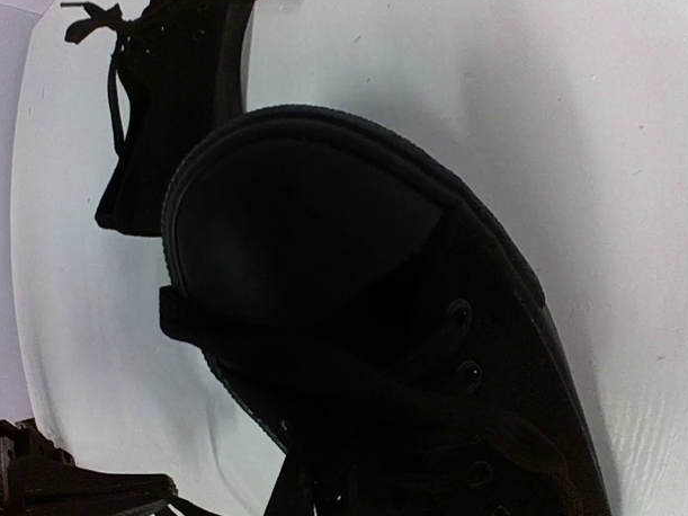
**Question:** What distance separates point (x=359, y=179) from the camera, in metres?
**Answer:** 0.086 metres

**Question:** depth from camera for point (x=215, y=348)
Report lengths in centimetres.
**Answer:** 9.2 centimetres

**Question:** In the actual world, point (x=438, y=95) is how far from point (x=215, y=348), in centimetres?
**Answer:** 13.3 centimetres

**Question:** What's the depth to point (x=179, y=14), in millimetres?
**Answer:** 160 millimetres

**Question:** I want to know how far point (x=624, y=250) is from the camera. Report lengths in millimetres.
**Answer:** 122 millimetres

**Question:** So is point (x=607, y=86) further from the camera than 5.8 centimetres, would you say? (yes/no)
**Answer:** Yes

